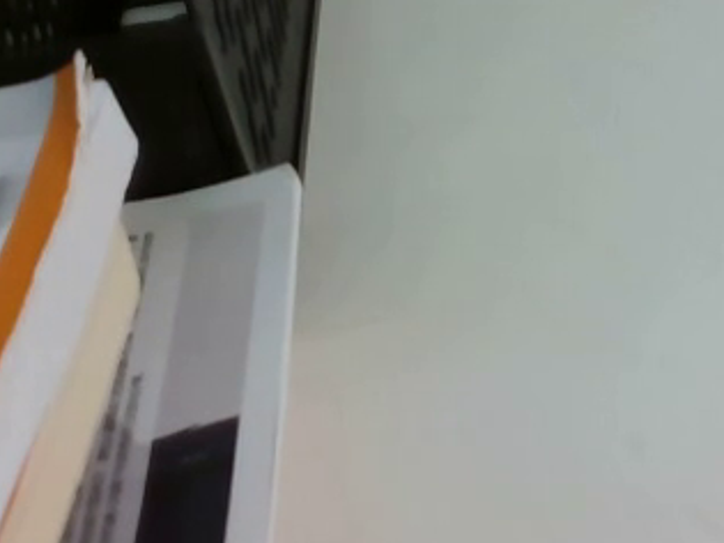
Which one is less deep in the scene, the table @ (669, 251) or the spot at (658, 17)?
The table @ (669, 251)

Range to the spot at (249, 74)?
About 381 mm

Do you think the spot at (111, 187) or the spot at (391, 314) is closer to the camera?
The spot at (111, 187)

How far does the spot at (196, 83) lie from the point of view of this shot?
About 339 mm

What depth would a depth sensor at the camera report for the spot at (368, 401)?
About 353 mm

What's the camera's distance to the spot at (155, 35)?
About 330 mm

